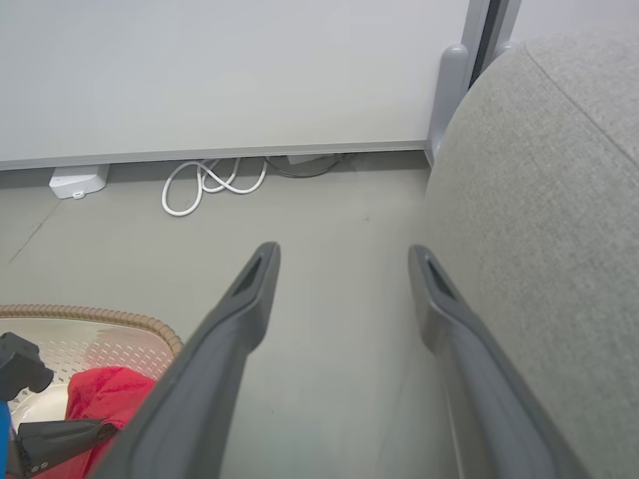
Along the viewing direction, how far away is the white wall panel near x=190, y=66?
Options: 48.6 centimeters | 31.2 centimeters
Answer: 48.6 centimeters
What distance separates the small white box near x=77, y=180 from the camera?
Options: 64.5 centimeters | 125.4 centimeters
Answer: 64.5 centimeters
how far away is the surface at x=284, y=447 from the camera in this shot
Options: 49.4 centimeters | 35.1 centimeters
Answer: 35.1 centimeters
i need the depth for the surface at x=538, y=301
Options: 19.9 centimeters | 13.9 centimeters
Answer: 13.9 centimeters
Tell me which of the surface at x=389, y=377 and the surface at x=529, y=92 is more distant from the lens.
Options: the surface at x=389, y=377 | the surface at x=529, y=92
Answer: the surface at x=389, y=377
